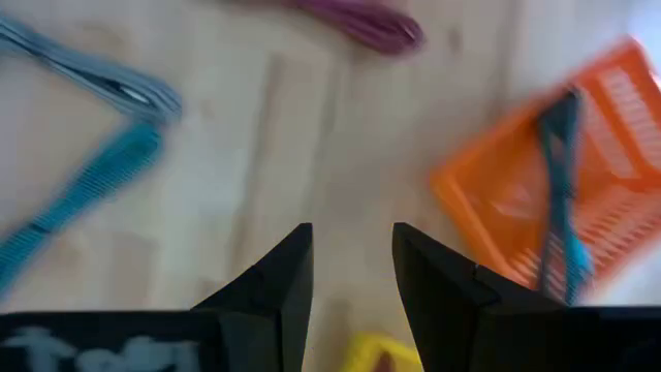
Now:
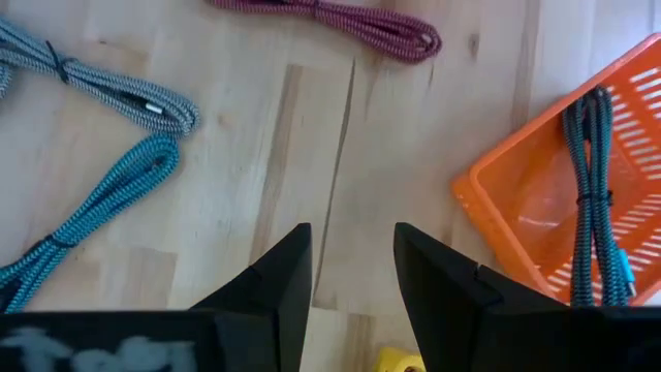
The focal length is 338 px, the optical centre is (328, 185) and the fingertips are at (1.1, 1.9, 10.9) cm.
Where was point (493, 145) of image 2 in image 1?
[469, 141]
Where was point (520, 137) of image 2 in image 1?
[494, 137]
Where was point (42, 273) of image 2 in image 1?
[25, 260]
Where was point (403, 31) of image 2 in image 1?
[387, 25]
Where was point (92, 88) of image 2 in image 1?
[75, 74]
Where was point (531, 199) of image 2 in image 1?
[503, 194]
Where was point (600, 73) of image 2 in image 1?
[575, 74]
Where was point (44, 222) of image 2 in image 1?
[23, 209]
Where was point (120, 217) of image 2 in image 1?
[102, 204]
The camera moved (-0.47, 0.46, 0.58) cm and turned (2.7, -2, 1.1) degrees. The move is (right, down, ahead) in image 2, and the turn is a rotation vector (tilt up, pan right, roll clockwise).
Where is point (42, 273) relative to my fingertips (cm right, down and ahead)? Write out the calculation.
Match in image 1: (25, 260)
Lens distortion: small
Without the rotation = (25, 260) rotated by (-2.7, 2, -1.1) degrees = (44, 280)
Shift in y = 280 - 273 = 7 px, too small to triangulate
Depth ≈ 19.3 cm
Right of the camera ≈ -16.5 cm
Down from the camera ≈ 5.1 cm
Offset = (right, down, depth) - fingertips = (-16.5, 5.1, 19.3) - (1.1, 1.9, 10.9) = (-17.6, 3.2, 8.4) cm
Between the fingers? no
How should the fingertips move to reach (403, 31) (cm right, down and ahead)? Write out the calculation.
Match in image 1: (387, 25)
Lens distortion: small
Without the rotation = (387, 25) rotated by (-2.7, 2, -1.1) degrees = (395, 42)
Shift in y = 42 - 31 = 11 px
Pixels from centre = 42 - 185 = -143 px
Depth = (focal length × move down - pixels from centre × move ahead) / shift = (338 × 0.46 - (-143) × 0.58) / 11 = (155.48 - (-82.94)) / 11 = 238.42 / 11 = 21.7 cm
Right of the camera = (x - centre x) × depth / focal length = (403 - 328) × 21.7 / 338 = 4.8 cm
Down from the camera = (y - centre y) × depth / focal length = (31 - 185) × 21.7 / 338 = -9.9 cm
Offset = (right, down, depth) - fingertips = (4.8, -9.9, 21.7) - (1.1, 1.9, 10.9) = (3.7, -11.8, 10.8) cm
Between the fingers? no
